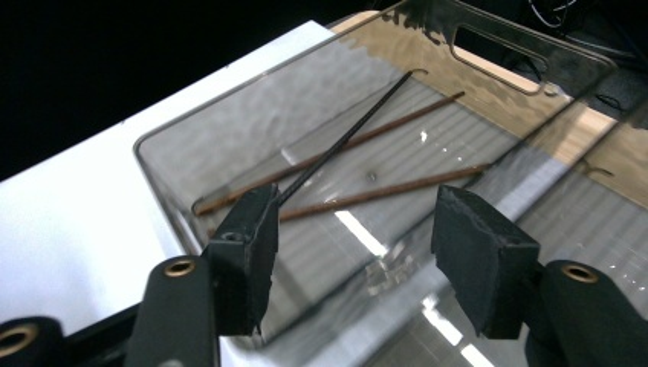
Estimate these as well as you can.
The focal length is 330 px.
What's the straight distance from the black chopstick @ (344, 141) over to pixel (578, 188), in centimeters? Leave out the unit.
18
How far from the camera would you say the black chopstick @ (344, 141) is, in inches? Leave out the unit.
11
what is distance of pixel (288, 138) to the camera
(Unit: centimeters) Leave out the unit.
29
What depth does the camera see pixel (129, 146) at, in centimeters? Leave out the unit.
32
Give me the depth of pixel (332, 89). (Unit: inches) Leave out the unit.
11
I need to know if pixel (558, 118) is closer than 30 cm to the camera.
Yes
